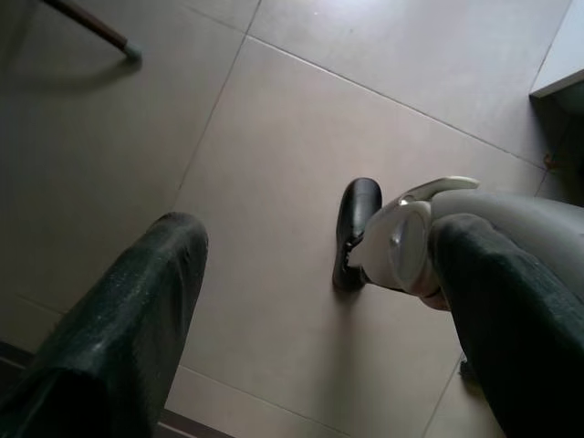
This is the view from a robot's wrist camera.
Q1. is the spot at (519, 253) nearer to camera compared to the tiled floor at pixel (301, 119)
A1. Yes.

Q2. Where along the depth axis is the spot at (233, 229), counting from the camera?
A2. 26.0 inches.

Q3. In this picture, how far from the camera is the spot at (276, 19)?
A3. 25.2 inches.

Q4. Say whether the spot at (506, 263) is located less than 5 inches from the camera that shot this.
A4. Yes.

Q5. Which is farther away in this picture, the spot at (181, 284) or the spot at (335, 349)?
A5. The spot at (335, 349).

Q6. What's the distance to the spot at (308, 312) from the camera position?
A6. 26.0 inches.

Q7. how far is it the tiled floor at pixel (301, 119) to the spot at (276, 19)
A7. 7.0 inches.

